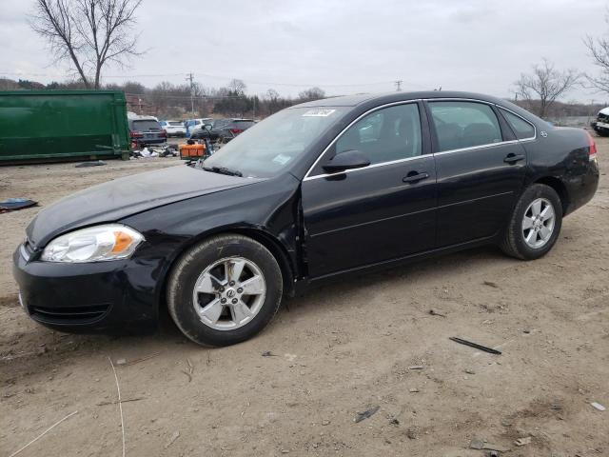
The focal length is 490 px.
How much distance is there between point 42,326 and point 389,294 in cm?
249

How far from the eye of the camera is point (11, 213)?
7.45 meters

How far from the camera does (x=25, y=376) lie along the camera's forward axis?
9.43ft

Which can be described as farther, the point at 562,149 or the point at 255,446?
the point at 562,149

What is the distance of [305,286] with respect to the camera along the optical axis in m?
3.39

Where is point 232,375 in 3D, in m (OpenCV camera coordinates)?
(-0.42, 0.85, 2.81)

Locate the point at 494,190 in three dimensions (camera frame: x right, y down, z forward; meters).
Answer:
(1.59, -0.32, 4.07)

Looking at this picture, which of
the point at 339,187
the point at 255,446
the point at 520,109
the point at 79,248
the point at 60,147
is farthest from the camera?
the point at 60,147

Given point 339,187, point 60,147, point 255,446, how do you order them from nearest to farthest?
point 255,446
point 339,187
point 60,147

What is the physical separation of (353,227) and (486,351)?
3.85 ft

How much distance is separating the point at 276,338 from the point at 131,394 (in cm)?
97

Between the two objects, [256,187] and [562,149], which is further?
[562,149]

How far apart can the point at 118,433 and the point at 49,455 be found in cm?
30

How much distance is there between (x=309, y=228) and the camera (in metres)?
3.28

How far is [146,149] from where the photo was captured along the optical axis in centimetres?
1920

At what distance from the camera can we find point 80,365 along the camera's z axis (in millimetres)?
2992

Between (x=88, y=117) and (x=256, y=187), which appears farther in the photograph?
(x=88, y=117)

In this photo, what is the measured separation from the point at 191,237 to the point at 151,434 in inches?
43.2

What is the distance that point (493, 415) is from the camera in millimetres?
2371

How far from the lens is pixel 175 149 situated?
19.7m

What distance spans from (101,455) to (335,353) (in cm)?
140

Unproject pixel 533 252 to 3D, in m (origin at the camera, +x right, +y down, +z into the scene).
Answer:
(2.11, 0.22, 4.48)

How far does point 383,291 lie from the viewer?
12.9ft
